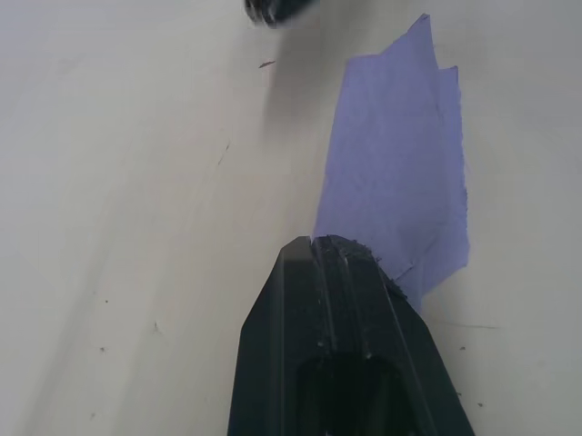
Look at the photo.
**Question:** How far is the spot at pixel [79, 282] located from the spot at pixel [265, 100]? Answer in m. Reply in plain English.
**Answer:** As the crow flies, the spot at pixel [79, 282] to the spot at pixel [265, 100] is 0.095 metres.

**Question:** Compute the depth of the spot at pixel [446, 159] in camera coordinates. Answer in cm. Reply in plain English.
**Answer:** In this image, the depth of the spot at pixel [446, 159] is roughly 10.4 centimetres.

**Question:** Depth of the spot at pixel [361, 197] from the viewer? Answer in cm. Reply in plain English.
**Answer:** The camera sees the spot at pixel [361, 197] at a depth of 10.5 centimetres.

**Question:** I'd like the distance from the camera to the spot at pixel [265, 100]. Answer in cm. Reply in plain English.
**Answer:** From where the picture was taken, the spot at pixel [265, 100] is about 14.3 centimetres away.

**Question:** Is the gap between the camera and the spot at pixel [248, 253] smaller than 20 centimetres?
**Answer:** yes

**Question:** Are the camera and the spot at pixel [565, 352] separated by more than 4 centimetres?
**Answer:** yes

